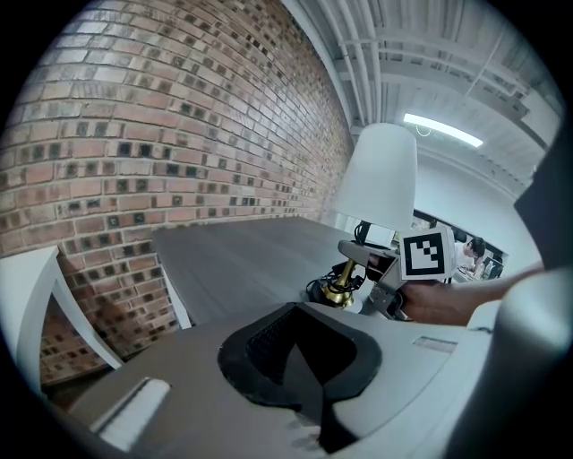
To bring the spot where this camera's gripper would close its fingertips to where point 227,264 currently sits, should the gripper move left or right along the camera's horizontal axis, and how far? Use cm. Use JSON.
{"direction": "left", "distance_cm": 18.2}

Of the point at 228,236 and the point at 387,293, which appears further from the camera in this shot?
the point at 228,236

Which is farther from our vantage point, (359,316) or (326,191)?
(326,191)

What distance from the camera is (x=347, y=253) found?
0.774 feet

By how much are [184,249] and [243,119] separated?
0.651 meters

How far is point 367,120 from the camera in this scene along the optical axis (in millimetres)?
1737

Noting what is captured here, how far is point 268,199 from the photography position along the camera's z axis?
92.0 cm

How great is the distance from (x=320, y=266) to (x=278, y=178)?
71.9cm

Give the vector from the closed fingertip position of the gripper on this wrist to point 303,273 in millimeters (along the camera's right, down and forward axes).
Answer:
(34, 76, 287)

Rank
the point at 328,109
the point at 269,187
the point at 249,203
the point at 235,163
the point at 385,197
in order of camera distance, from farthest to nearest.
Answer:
the point at 328,109 → the point at 269,187 → the point at 249,203 → the point at 235,163 → the point at 385,197

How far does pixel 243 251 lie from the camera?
1.460 ft

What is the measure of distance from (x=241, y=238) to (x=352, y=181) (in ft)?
1.547

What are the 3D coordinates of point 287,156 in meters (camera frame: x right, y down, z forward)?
(-0.017, -0.557, 0.929)

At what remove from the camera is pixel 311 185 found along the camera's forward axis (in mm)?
1407

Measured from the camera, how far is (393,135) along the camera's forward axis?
151 millimetres

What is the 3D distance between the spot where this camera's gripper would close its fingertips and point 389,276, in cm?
14.2

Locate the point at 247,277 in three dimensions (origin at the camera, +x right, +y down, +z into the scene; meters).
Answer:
(-0.107, 0.117, 0.322)

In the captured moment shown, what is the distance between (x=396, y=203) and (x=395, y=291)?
0.418 feet

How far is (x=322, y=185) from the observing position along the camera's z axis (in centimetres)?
170.5

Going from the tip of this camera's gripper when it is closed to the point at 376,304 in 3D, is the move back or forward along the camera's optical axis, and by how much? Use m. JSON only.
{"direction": "forward", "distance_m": 0.081}

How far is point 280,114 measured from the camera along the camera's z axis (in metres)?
0.709

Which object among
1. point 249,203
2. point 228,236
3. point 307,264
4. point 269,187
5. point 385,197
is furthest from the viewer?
point 269,187

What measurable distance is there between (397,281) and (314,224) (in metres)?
0.995

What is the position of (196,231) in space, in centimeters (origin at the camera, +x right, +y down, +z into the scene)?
(-38.4, 0.2, 49.1)

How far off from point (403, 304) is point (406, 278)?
2.55 inches

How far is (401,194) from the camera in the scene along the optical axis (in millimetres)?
157

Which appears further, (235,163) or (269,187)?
(269,187)
